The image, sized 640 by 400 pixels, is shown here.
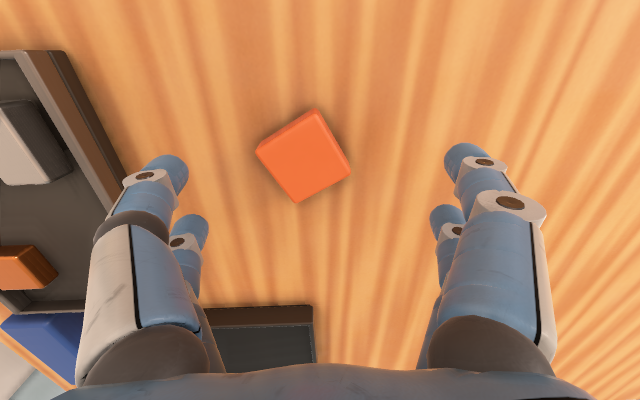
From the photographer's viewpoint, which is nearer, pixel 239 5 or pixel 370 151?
pixel 239 5

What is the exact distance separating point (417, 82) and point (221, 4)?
0.13 meters

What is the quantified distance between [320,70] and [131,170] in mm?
165

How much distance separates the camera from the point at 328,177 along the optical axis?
0.17 m

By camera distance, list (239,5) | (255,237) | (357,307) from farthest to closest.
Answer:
(357,307) → (255,237) → (239,5)

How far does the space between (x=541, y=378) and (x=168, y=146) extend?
0.710ft

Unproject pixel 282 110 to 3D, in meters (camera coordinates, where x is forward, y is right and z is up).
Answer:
(0.169, -0.026, 0.062)

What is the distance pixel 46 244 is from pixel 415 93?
329 millimetres

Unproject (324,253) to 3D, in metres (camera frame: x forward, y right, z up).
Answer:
(0.240, 0.004, -0.053)

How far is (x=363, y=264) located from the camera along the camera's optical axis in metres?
0.25

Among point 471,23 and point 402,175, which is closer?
point 471,23

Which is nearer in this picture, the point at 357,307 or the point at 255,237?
the point at 255,237

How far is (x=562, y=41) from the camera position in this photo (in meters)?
0.15

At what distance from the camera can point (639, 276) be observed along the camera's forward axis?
0.863 ft

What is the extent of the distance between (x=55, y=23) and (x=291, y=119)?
14.6 cm

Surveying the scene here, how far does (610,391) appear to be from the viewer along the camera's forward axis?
41.3cm

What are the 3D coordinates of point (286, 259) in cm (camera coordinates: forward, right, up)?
(24.3, -3.4, -6.0)

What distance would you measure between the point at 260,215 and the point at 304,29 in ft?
0.47

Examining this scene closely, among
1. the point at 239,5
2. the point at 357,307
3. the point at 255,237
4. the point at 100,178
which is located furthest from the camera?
the point at 357,307

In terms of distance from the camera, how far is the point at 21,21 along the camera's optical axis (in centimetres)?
14.2

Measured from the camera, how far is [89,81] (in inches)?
6.24

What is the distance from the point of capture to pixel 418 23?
145mm

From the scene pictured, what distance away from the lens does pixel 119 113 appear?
0.17 meters
